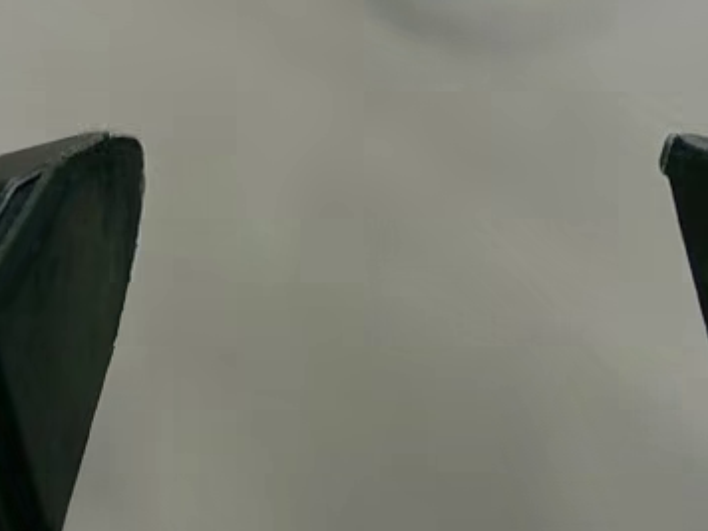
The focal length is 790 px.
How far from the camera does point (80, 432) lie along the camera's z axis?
7.8 centimetres

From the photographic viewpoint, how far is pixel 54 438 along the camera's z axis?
71 millimetres

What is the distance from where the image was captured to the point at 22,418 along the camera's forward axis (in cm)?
6.5

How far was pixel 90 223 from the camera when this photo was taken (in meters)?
0.079
